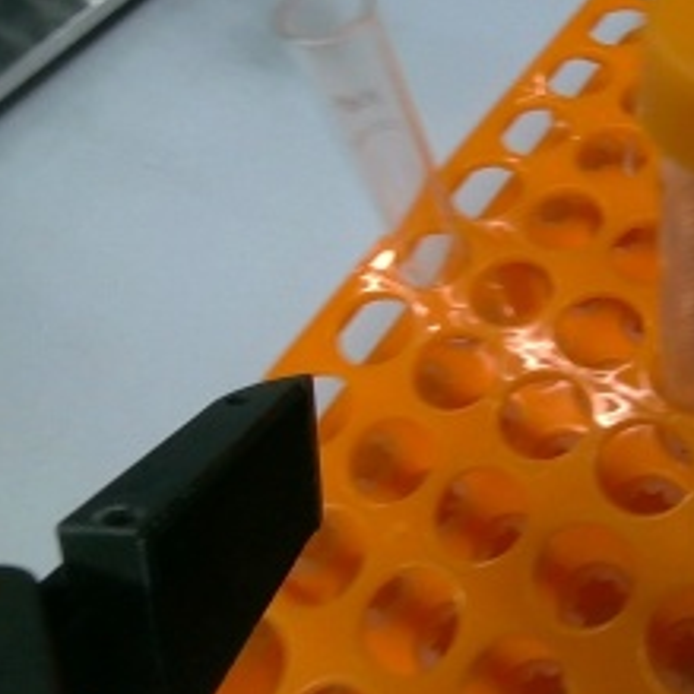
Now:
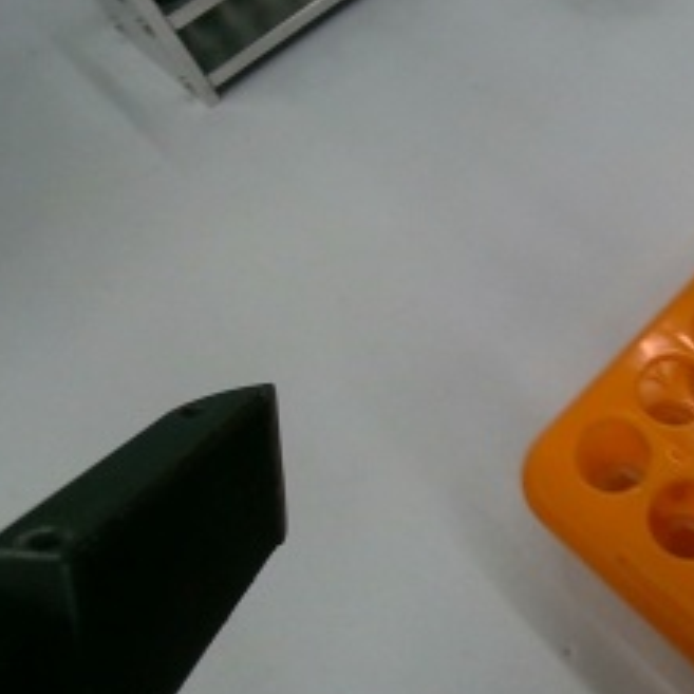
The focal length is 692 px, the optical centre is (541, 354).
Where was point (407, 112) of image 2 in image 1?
[76, 207]
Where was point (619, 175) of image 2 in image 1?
[295, 238]
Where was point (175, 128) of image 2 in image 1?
out of view
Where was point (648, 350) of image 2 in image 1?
hidden
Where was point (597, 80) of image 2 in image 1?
[277, 138]
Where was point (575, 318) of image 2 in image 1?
hidden
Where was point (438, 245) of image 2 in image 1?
[99, 352]
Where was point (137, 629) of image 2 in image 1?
on the gripper
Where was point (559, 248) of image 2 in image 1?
[227, 332]
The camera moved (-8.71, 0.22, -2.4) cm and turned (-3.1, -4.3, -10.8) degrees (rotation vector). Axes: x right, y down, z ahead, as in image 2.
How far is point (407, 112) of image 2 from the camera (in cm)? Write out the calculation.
In image 1: (76, 207)
Lens distortion: small
Without the rotation = (76, 207) rotated by (3.1, 4.3, 10.8) degrees = (178, 97)
Disparity in x = 178 - 407 = -229 px
Pixels from centre = 178 - 541 = -363 px
Depth = (focal length * move right - pixels from centre * move ahead) / disparity = (692 * (-8.71) - (-363) * (-2.4)) / (-229) = (-6027.32 - 871.2) / (-229) = -6898.52 / (-229) = 30.1 cm
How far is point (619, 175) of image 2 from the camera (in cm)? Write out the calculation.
In image 1: (295, 238)
Lens distortion: small
Without the rotation = (295, 238) rotated by (3.1, 4.3, 10.8) degrees = (378, 163)
Disparity in x = 378 - 619 = -241 px
Pixels from centre = 378 - 541 = -163 px
Depth = (focal length * move right - pixels from centre * move ahead) / disparity = (692 * (-8.71) - (-163) * (-2.4)) / (-241) = (-6027.32 - 391.2) / (-241) = -6418.52 / (-241) = 26.6 cm
